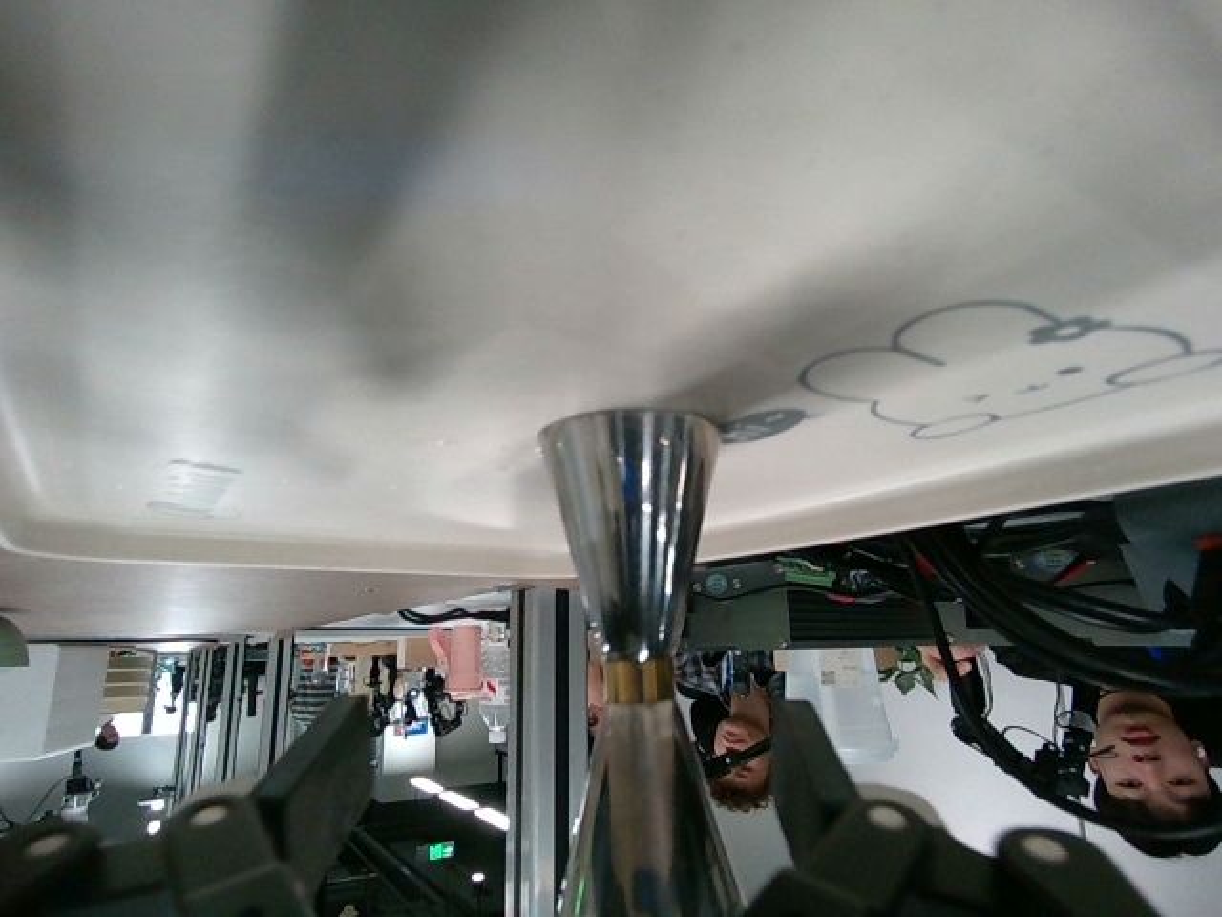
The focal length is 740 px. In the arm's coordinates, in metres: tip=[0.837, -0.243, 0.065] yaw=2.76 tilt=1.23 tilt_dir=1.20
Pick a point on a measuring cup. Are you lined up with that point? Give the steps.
Measuring cup: at (632, 633)
Where the gripper would land, going straight down: (564, 458)
Offset right in the image ≈ 0.015 m
Offset up in the image ≈ 0.022 m (measured in the arm's xy plane; from this camera angle, the point appears below the landing spot)
Image right, in the arm's axes = (cos(yaw), sin(yaw)) = (cos(2.76), sin(2.76)) = (-0.928, 0.372)
Image up, in the arm's axes = (-sin(yaw), cos(yaw)) = (-0.372, -0.928)
Move = offset right × image right + offset up × image up = 0.015 × (-0.928, 0.372) + 0.022 × (-0.372, -0.928) = (-0.022, -0.015) m
New position = tip + move = (0.837, -0.243) + (-0.022, -0.015) = (0.815, -0.258) m
Distance to move = √((-0.022)² + (-0.015)²) = 0.027 m
Lined up (within 0.02 m)? 0.027 ≥ 0.02, so no
